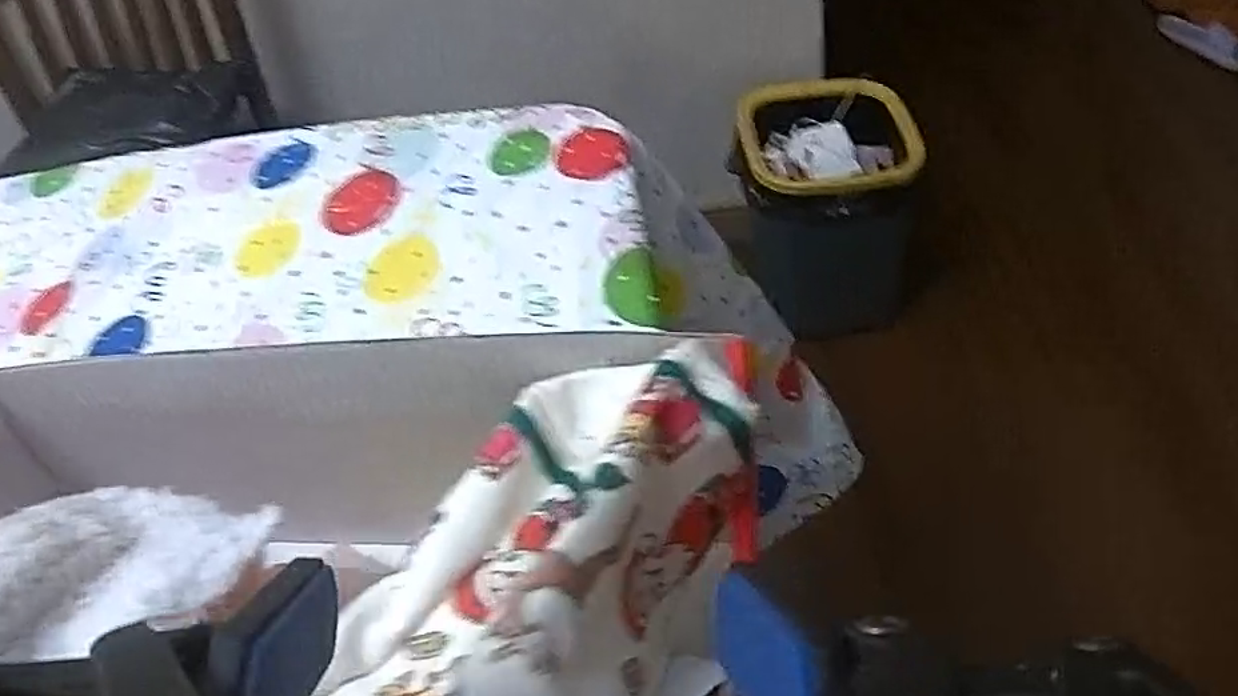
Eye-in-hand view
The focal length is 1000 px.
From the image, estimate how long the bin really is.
about 33.8 cm
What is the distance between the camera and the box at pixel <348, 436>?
about 31.0 cm
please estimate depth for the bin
about 118.1 cm
